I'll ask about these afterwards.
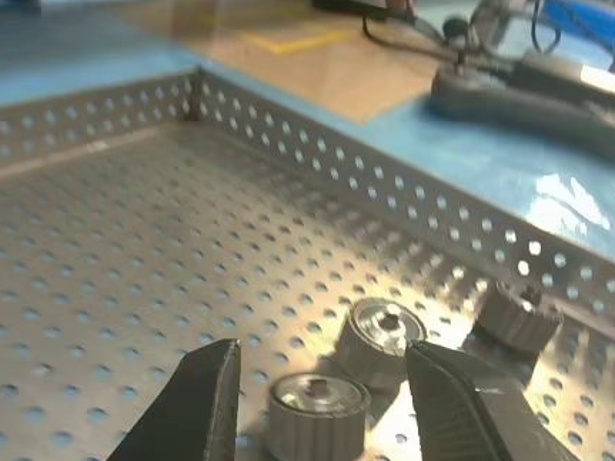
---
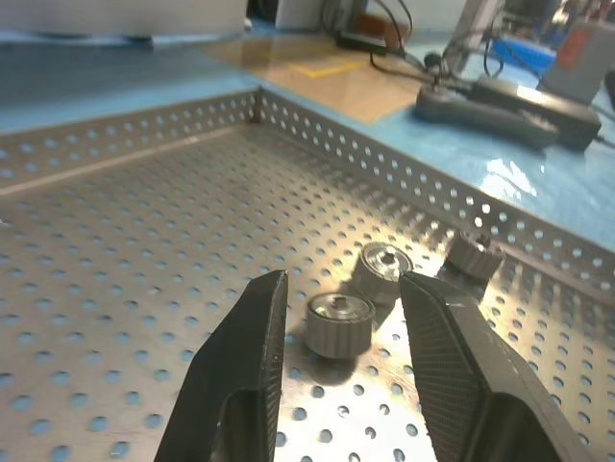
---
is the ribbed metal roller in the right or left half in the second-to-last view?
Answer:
Right
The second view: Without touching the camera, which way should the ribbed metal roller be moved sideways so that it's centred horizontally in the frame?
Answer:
Left
